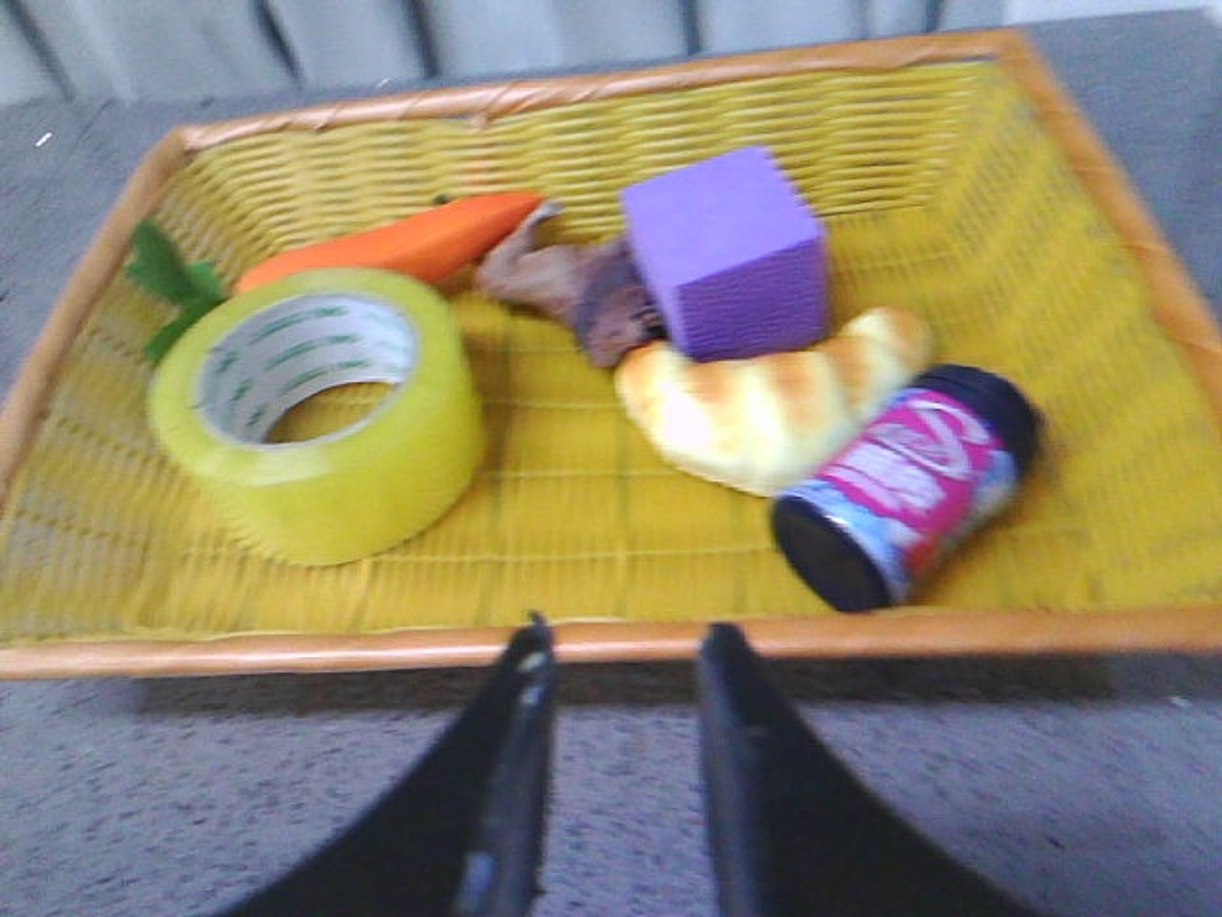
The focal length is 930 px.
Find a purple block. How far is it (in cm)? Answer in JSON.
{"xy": [728, 243], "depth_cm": 34.3}
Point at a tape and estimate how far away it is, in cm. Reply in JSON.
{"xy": [333, 497], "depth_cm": 31.6}
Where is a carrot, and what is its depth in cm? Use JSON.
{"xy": [430, 243], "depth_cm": 40.7}
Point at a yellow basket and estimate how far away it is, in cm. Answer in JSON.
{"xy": [978, 209], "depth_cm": 39.2}
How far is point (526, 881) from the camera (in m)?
0.09
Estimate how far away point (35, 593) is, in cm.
30.3
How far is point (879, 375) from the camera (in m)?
0.32
